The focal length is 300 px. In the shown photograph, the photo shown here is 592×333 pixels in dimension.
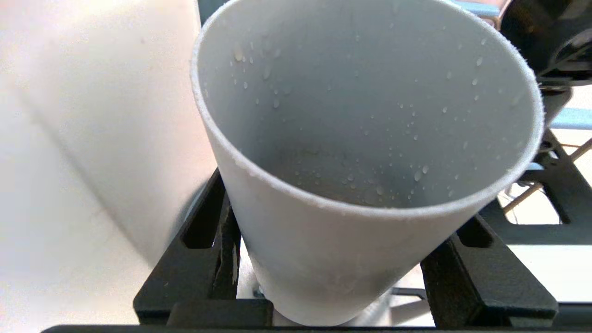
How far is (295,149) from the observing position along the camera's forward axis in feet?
0.43

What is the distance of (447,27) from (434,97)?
20 millimetres

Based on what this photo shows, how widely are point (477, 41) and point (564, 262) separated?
302 millimetres

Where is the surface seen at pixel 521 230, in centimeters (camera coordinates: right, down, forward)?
(22.5, 5.9, 29.7)

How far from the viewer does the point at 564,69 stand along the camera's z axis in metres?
0.28

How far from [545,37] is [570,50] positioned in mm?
23

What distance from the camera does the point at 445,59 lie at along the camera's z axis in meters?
0.09

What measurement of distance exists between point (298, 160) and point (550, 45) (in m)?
0.28

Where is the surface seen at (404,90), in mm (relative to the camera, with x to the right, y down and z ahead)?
(36, -27, 101)

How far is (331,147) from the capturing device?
5.05 inches

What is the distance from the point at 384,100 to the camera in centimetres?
10.7

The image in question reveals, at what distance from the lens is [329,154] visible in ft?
0.43

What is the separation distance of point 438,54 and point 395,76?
1.5 centimetres

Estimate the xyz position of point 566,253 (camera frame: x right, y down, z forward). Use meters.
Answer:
(0.253, 0.078, 0.280)

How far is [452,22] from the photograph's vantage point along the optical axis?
83 mm

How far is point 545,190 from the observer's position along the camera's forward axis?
333 millimetres

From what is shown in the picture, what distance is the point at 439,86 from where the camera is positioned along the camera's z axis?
0.09m
